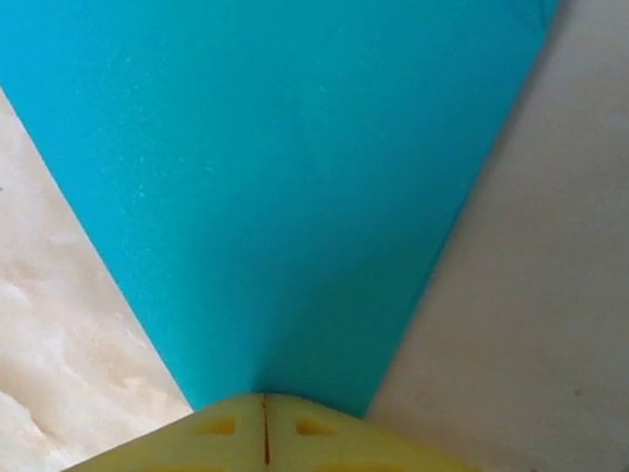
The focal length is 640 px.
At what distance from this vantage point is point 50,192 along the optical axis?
0.091m

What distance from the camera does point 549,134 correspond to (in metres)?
0.064

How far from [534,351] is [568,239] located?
0.048 feet

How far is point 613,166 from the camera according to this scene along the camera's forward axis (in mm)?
63

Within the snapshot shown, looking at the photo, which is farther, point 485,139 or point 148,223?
point 148,223

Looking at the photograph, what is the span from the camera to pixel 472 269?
0.073 metres

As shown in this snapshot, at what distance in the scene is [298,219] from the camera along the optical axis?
76mm

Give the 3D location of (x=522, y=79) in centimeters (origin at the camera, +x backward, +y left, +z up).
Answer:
(-6.1, -2.0, 1.5)

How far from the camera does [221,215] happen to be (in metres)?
0.080

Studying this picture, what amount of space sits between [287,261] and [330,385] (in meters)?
0.019

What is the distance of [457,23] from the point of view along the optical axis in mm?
60

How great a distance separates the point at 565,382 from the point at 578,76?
3.5cm

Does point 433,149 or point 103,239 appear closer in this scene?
point 433,149

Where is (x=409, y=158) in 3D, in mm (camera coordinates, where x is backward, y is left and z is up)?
(-68, -10, 8)

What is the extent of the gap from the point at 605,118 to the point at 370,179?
2.4 cm

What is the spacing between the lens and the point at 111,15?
72 millimetres

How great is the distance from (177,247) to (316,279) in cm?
2.0

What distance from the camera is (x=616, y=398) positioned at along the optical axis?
74mm

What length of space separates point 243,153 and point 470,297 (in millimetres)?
31

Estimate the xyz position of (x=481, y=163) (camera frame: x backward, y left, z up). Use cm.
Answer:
(-6.7, -1.7, 0.8)
